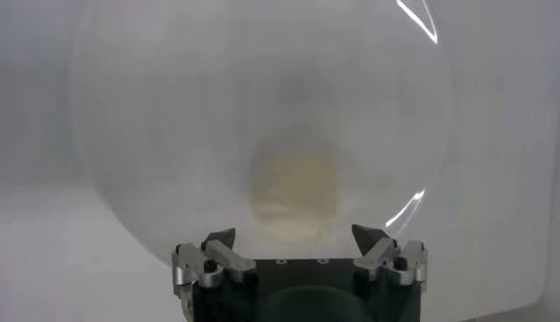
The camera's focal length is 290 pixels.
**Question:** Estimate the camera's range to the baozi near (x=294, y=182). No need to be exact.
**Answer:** 26 cm.

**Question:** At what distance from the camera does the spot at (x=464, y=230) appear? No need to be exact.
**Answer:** 32 cm.

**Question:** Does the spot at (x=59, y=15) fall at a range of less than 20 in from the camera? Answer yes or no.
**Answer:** Yes.

